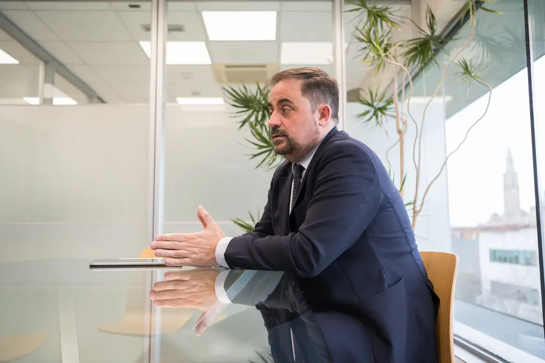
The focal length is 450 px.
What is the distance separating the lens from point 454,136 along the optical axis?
11.0ft

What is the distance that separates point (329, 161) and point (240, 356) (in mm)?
758

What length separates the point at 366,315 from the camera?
1.07m

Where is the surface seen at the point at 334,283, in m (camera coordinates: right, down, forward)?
(0.17, 0.27, 1.20)

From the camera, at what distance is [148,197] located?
3.80 meters

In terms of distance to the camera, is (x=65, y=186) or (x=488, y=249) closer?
(x=488, y=249)

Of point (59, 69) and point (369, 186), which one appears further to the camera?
point (59, 69)

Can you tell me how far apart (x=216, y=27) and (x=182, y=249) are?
122 inches

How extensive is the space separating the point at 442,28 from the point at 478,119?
1.07 m

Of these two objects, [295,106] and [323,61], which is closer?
[295,106]

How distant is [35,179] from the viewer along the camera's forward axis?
385 centimetres

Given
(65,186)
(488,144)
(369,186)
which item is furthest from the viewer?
(65,186)

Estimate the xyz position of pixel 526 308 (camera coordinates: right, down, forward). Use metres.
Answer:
(1.41, 0.71, 2.49)

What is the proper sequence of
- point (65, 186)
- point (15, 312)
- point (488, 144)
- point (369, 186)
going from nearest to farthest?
point (15, 312) → point (369, 186) → point (488, 144) → point (65, 186)

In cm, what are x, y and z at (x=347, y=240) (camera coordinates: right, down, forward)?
(20, 16, 119)

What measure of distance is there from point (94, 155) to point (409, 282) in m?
3.30

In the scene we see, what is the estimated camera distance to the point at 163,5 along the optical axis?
4020mm

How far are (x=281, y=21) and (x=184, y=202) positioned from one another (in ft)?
5.97

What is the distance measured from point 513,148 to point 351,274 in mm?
1849

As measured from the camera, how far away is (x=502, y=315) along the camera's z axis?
8.84 feet

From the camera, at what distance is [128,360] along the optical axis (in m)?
0.61

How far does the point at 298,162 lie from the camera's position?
64.9 inches

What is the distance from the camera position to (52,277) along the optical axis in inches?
50.0
